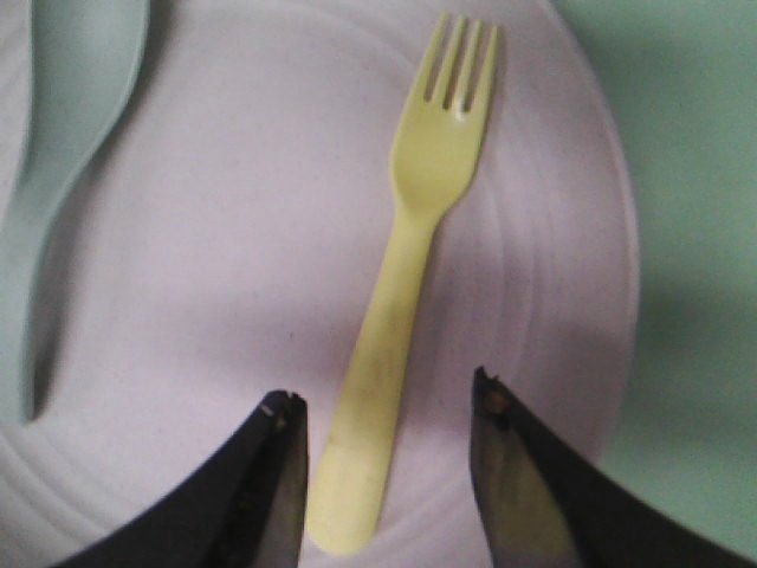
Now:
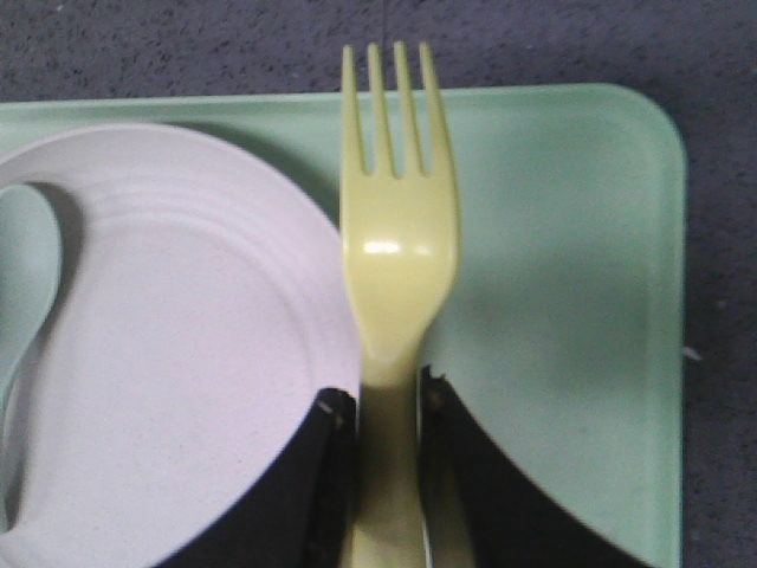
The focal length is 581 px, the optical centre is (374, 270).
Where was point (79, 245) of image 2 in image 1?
[166, 32]
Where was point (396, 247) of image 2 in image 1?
moved
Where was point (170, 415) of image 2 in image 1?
[278, 288]
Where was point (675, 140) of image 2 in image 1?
out of view
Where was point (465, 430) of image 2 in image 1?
on the gripper
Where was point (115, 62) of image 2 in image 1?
out of view
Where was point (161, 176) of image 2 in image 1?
out of view
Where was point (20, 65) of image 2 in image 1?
out of view
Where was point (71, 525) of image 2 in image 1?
[123, 417]
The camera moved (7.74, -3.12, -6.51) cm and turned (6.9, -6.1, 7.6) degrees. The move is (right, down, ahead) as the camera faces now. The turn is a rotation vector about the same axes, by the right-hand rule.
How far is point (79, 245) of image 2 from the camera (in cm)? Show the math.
In image 1: (166, 32)
Lens distortion: small
Corrected for the turn = (166, 32) rotated by (-6.9, 6.1, -7.6) degrees = (217, 140)
Disparity in x = 217 - 79 = 138 px
Pixels from centre = 217 - 374 = -157 px
Depth = (focal length × move right - pixels from centre × move ahead) / disparity = (581 × 7.74 - (-157) × (-6.51)) / 138 = (4496.94 - 1022.07) / 138 = 3474.87 / 138 = 25.2 cm
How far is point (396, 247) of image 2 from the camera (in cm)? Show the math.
In image 1: it moved, so can't triangulate
Depth ≈ 11.3 cm
